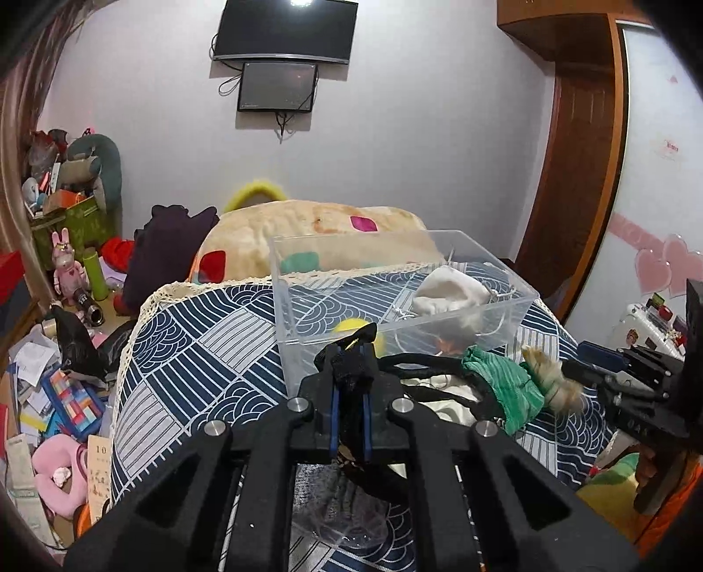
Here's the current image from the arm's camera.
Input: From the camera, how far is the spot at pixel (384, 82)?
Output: 121.4 cm.
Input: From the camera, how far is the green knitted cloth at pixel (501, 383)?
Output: 17.1 cm.
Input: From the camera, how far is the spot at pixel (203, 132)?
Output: 111.3 cm.
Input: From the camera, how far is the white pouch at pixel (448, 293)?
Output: 26.2 cm.
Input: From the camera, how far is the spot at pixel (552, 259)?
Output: 170.7 cm.
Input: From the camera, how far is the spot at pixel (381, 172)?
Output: 151.9 cm.
